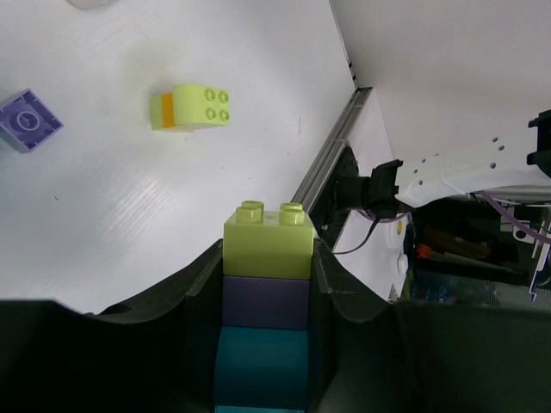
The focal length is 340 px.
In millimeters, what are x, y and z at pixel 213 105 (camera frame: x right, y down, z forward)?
(-54, -91, 294)

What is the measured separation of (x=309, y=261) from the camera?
12.1 cm

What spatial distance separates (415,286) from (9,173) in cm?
466.9

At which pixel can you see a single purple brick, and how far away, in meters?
[29,120], 0.233 meters

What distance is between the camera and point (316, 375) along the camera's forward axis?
85 millimetres

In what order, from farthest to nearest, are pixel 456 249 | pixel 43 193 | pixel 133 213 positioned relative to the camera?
pixel 456 249
pixel 133 213
pixel 43 193

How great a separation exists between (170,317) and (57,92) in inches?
10.60

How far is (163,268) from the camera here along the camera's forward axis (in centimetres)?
35.1

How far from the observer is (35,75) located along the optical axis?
0.251 metres

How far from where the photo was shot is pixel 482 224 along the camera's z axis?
4062 mm

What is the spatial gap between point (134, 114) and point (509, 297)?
468.1cm

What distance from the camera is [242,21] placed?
1.394 ft

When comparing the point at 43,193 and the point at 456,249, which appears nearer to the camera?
the point at 43,193

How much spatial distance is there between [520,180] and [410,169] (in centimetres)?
14.9

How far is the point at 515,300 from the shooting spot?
3.838 meters

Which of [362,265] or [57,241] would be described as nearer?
[57,241]

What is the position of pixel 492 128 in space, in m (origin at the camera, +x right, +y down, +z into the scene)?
(0.462, -0.172, 0.711)

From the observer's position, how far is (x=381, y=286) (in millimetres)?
904
